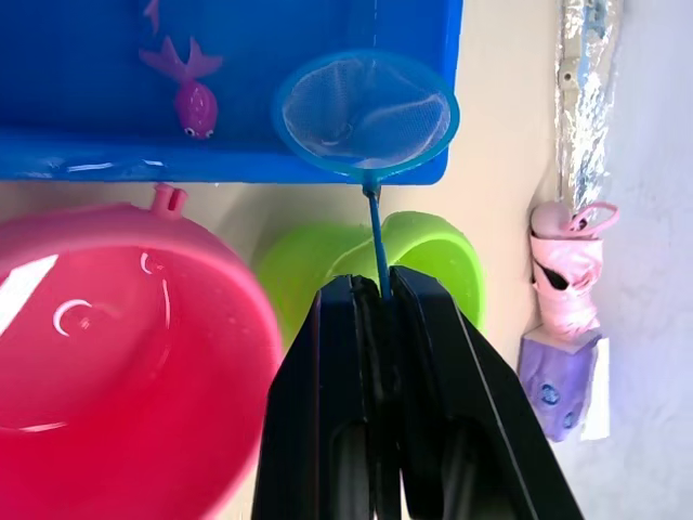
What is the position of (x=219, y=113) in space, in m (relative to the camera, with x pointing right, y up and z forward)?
(-0.058, 0.065, 0.193)

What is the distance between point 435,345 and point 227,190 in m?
0.172

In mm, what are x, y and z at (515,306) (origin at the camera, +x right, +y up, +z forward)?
(182, -52, 454)

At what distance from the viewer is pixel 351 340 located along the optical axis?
0.212 feet

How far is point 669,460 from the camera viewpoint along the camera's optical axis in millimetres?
564

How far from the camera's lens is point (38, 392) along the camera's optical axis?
0.558 ft

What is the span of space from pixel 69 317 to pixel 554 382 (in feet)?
1.613

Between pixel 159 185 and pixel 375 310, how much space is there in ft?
0.332

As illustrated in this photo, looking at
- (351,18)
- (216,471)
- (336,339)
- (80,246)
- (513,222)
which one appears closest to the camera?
(336,339)

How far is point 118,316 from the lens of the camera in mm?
186

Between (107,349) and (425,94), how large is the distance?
0.174 meters

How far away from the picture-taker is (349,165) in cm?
15.2

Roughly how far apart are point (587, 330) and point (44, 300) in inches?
20.78

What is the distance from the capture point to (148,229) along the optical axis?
0.389ft

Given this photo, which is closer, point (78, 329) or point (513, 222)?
point (78, 329)

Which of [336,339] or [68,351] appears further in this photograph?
[68,351]

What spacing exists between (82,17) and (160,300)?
0.115 metres

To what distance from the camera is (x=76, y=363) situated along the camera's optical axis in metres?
0.178

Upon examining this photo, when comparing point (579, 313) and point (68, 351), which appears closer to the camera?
point (68, 351)

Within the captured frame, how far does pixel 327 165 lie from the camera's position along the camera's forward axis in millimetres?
157

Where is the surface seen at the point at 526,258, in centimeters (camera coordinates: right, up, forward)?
(19.4, -0.1, 45.6)

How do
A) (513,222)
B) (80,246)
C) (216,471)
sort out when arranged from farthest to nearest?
(513,222) > (216,471) > (80,246)

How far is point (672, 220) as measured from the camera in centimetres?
52.8
